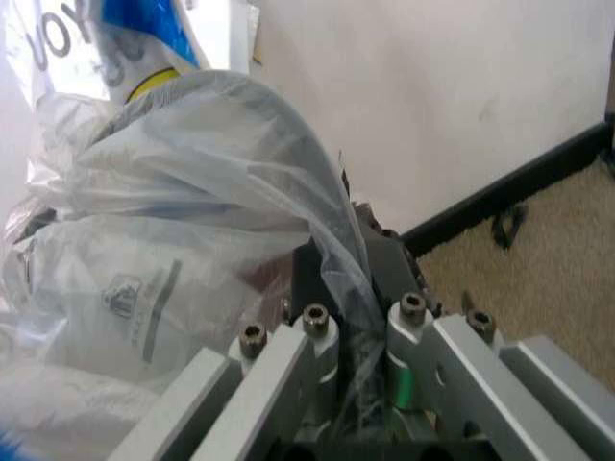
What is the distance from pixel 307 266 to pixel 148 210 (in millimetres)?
77

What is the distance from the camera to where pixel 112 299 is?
0.421 ft

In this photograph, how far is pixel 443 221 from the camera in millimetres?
531

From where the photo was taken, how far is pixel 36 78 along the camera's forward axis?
0.321m

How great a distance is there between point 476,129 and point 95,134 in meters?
0.482

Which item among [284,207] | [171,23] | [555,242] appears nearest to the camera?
[284,207]

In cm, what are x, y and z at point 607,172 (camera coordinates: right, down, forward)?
(48.2, -7.2, 48.8)

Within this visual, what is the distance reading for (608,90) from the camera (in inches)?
18.25

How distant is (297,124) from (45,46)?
33.1cm

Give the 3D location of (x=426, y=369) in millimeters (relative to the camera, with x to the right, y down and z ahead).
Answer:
(31, 26, 80)

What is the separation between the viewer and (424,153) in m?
0.470

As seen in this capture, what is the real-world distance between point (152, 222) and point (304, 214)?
0.230 feet

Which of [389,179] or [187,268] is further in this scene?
[389,179]

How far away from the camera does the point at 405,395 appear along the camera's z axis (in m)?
0.089

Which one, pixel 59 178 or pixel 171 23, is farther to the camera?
pixel 171 23

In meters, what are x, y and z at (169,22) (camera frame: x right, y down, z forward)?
(-0.135, -0.158, 0.308)

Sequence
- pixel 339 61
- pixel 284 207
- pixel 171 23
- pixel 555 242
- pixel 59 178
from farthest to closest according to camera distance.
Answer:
pixel 555 242 → pixel 339 61 → pixel 171 23 → pixel 59 178 → pixel 284 207

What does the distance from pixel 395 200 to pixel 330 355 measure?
447mm

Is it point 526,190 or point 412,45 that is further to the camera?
point 526,190

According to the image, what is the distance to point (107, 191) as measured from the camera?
0.454ft

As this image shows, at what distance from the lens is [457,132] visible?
0.460 m

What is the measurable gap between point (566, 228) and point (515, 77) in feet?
0.637

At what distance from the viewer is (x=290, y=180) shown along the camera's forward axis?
11.8cm
